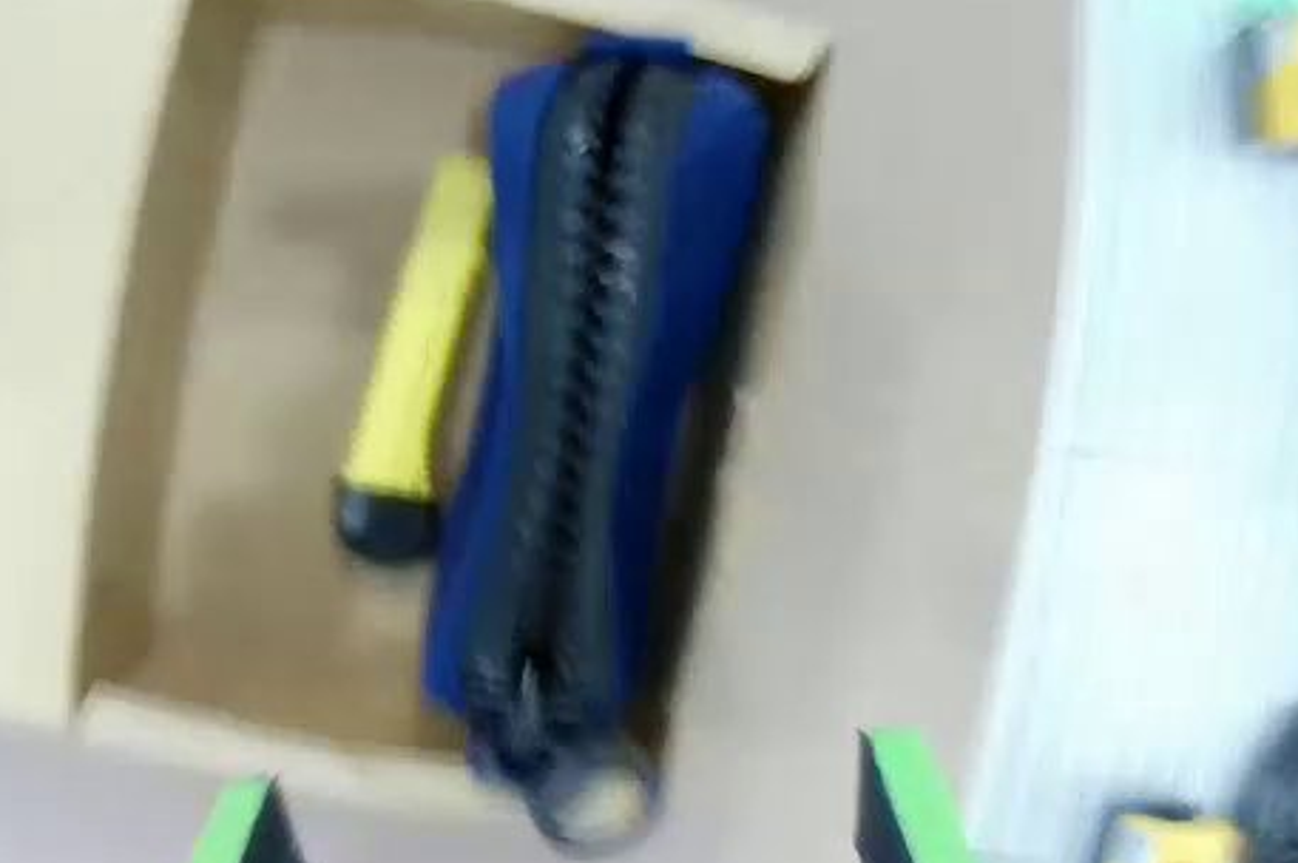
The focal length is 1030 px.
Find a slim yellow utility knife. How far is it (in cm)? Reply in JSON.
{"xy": [421, 347], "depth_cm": 34.5}
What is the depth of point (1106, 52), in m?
0.493
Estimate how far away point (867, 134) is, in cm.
35.8
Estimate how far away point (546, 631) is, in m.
0.264
